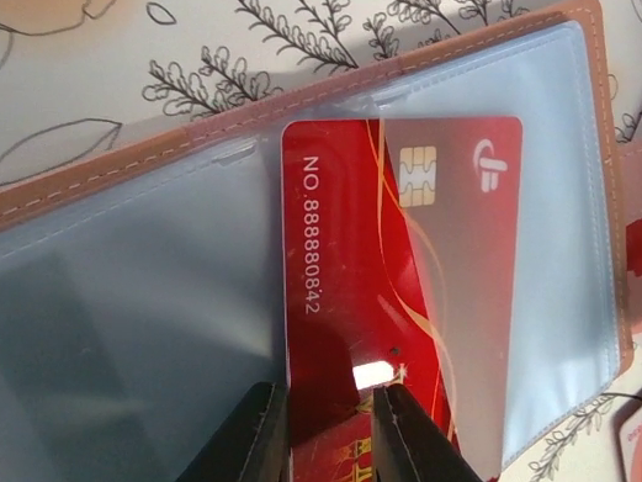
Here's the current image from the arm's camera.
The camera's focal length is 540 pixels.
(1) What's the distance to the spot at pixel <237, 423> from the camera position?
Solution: 7.6 cm.
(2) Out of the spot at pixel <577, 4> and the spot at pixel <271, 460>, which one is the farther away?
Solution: The spot at pixel <577, 4>.
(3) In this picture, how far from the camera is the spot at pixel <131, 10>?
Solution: 8.0 cm.
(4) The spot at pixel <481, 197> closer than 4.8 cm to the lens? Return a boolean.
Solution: False
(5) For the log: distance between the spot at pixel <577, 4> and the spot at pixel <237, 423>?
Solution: 12.0 cm.
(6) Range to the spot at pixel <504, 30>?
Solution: 11.3 cm.
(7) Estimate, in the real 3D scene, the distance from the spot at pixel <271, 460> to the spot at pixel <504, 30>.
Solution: 9.7 cm.
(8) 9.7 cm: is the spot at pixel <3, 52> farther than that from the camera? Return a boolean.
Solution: False
